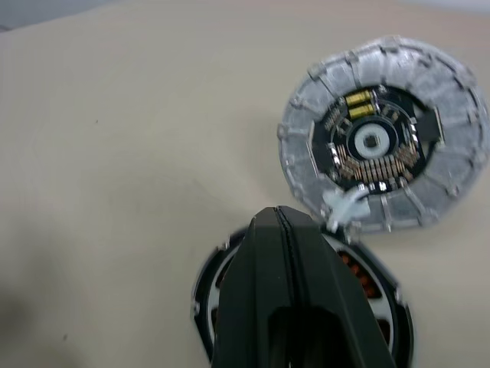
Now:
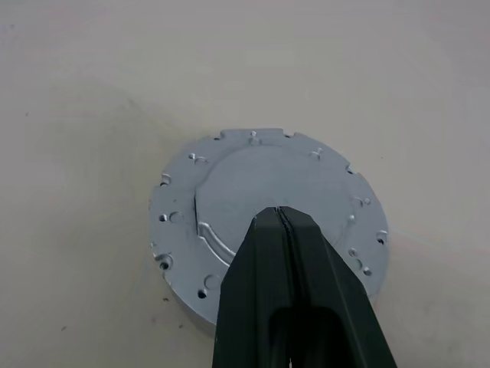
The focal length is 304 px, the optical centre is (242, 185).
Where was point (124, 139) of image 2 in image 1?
[195, 218]
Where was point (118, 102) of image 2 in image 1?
[187, 183]
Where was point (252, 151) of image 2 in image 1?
hidden
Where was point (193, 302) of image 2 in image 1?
out of view
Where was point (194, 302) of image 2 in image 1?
out of view
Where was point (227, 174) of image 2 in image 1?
hidden
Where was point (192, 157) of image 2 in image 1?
hidden
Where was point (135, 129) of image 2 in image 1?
[204, 207]
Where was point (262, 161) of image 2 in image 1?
hidden
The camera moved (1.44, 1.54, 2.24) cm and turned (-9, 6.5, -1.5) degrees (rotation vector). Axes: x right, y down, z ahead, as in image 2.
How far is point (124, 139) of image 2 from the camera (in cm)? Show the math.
Match in image 1: (195, 218)
Lens distortion: small
Corrected for the turn = (195, 218) rotated by (9, -6.5, 1.5) degrees = (159, 169)
Parallax in x = 159 − 124 = 35 px
Pixels from centre = 159 − 242 = -83 px
Depth = (focal length × move right − pixels from centre × move ahead) ÷ parallax = (304 × 1.44 − (-83) × 2.24) ÷ 35 = (437.76 − (-185.92)) ÷ 35 = 623.68 ÷ 35 = 17.8 cm
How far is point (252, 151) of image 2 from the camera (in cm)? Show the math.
Match in image 1: hidden, so can't triangulate
Depth ≈ 12.5 cm
